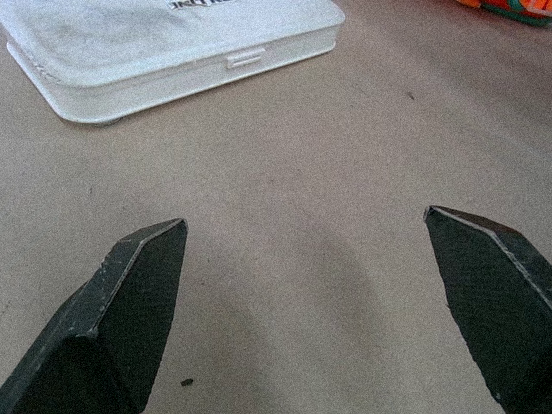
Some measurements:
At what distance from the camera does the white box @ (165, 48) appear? about 0.161 metres
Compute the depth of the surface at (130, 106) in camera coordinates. about 0.163 metres
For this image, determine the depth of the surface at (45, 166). about 0.143 metres
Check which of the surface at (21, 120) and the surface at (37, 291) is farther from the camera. the surface at (21, 120)
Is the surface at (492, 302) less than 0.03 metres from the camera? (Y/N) N
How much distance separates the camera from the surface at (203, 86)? about 0.187 metres
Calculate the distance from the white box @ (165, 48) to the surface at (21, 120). about 0.075 metres
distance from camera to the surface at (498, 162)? about 0.206 metres
